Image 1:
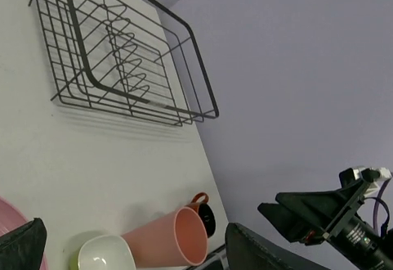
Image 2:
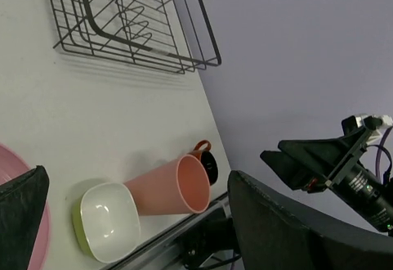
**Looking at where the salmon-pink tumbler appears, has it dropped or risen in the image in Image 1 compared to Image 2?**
dropped

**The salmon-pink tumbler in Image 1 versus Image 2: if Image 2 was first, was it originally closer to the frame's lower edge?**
no

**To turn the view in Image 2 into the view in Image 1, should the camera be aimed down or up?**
up

